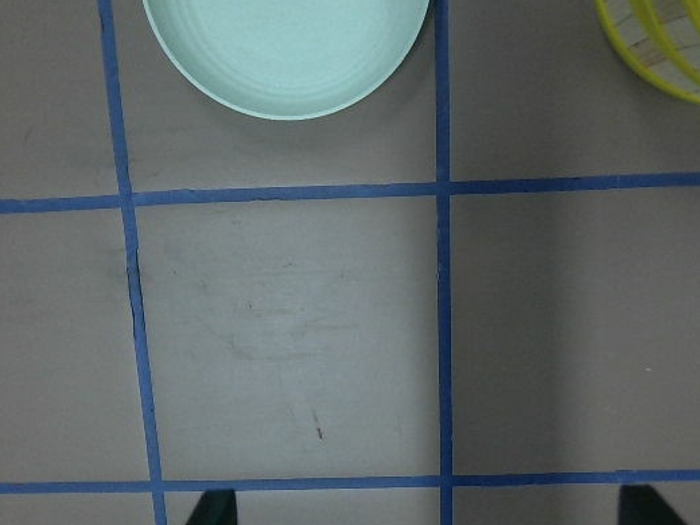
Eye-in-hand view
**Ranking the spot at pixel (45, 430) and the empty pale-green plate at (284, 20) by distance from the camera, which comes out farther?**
The spot at pixel (45, 430)

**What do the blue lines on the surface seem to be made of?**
Blue adhesive tape

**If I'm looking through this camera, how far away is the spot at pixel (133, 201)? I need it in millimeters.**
484 millimeters

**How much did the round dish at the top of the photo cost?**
The photo doesn't show what it cost, so I can't tell.

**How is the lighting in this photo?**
Rather dim, with soft shadows

